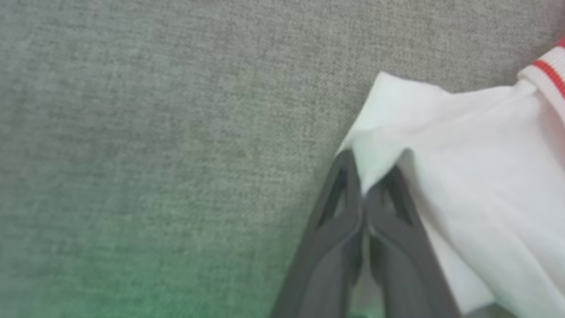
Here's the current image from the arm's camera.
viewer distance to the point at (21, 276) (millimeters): 93
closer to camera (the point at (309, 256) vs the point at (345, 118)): point at (309, 256)
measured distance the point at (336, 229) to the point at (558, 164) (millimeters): 75
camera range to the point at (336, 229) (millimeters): 77
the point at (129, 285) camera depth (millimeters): 94
